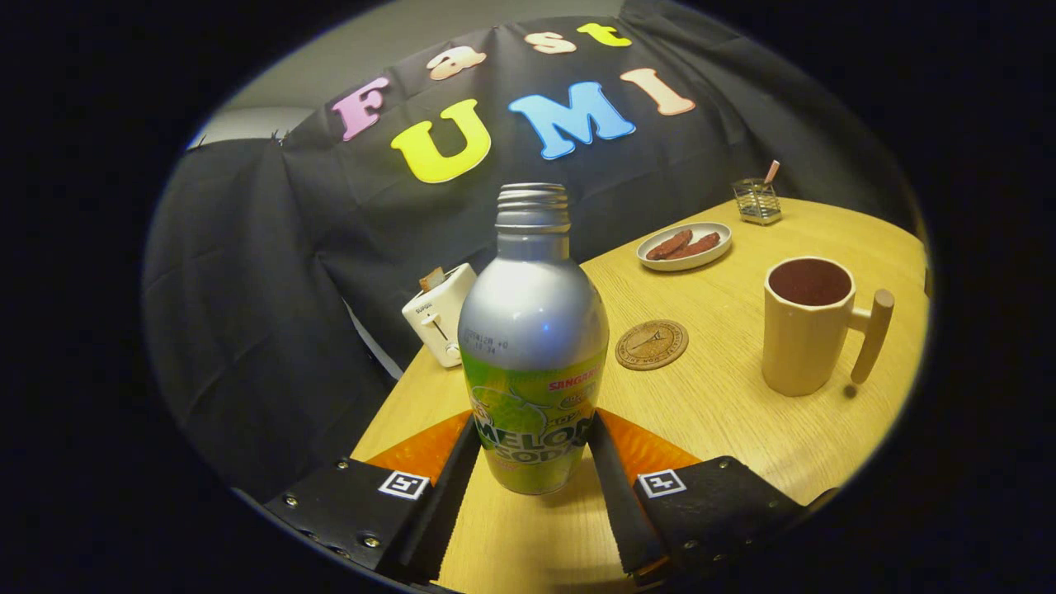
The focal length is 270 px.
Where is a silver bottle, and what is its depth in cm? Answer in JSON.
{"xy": [533, 322], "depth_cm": 8.5}
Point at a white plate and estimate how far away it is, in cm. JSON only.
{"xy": [702, 229], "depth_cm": 48.7}
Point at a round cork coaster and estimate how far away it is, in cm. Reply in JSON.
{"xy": [650, 345], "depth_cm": 31.4}
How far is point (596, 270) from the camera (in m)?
0.624
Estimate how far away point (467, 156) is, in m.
0.635
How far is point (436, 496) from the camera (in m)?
0.065
